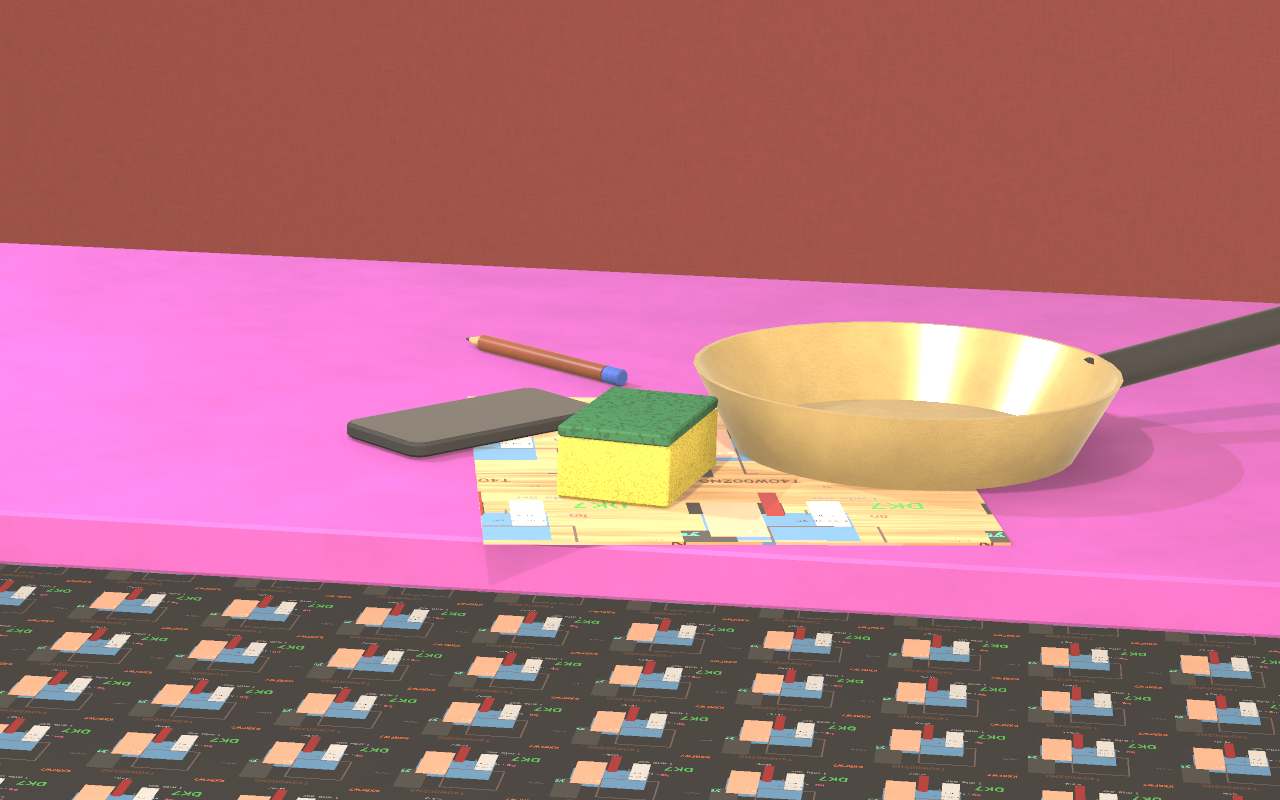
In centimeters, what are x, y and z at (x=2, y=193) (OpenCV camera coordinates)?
(-99.9, -32.4, 516.1)

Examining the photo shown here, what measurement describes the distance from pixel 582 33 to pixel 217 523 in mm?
3098

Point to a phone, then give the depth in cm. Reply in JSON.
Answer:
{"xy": [466, 422], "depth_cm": 184.8}

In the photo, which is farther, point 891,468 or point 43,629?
point 43,629

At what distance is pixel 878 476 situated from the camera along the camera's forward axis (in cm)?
175.8

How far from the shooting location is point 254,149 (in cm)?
496.5

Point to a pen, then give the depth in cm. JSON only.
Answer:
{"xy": [550, 360], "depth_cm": 201.6}

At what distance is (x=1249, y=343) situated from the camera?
1906mm

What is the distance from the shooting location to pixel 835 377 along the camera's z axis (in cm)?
194.2

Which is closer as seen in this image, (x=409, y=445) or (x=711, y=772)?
(x=409, y=445)

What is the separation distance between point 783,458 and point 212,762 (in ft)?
7.063

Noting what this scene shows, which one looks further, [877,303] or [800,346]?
[877,303]

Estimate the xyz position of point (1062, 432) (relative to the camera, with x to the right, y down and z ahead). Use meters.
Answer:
(0.227, 0.017, 1.770)

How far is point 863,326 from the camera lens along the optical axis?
195.5 centimetres

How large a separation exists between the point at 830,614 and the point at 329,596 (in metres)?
0.678

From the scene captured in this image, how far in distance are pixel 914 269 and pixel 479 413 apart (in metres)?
2.769

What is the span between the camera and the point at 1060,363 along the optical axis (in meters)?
1.905

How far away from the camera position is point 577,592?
165.8cm

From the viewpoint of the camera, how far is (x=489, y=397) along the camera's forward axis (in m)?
1.906
